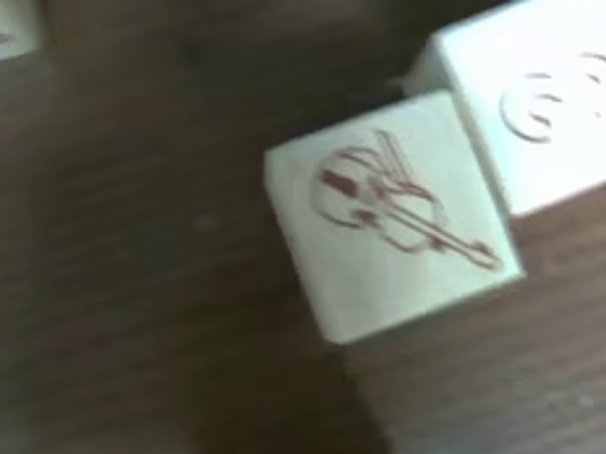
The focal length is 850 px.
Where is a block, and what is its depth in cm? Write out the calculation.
Pixel: (390, 217)
Endpoints: (354, 121), (426, 312)
Apparent size = √((426 − 354)² + (312 − 121)²) = 204 px
True size ≈ 3.0 cm
Depth = focal length × true size / apparent size = 850 × 3.0 / 204 = 12.5 cm
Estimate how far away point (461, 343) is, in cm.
15.5
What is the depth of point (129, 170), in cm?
15.1
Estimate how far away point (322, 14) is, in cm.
15.7
